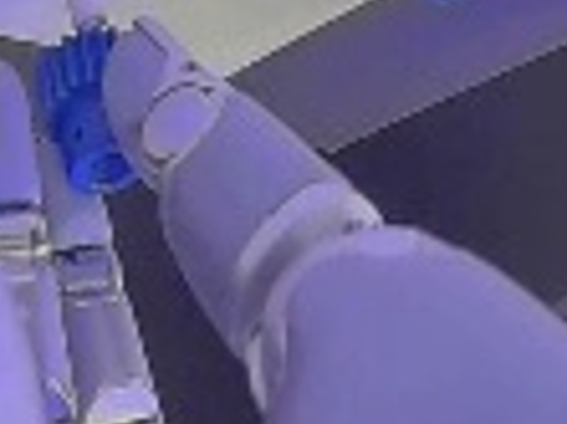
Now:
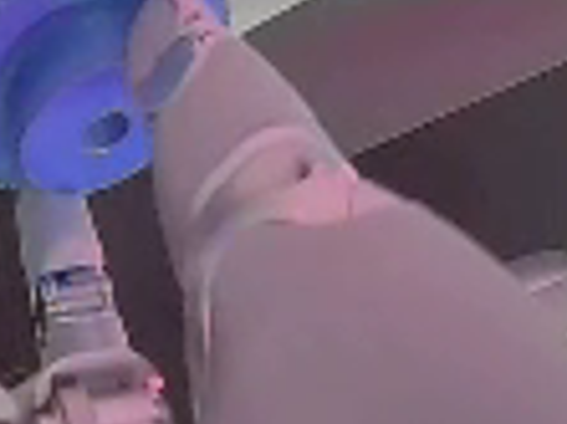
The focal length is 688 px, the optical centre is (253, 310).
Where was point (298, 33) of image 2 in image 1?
[363, 24]
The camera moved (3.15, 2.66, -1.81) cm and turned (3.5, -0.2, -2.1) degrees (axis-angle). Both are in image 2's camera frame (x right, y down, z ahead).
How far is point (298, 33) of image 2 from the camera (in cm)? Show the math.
Match in image 1: (363, 24)
Lens distortion: too large to triangulate
Depth by eye ~ 34.8 cm
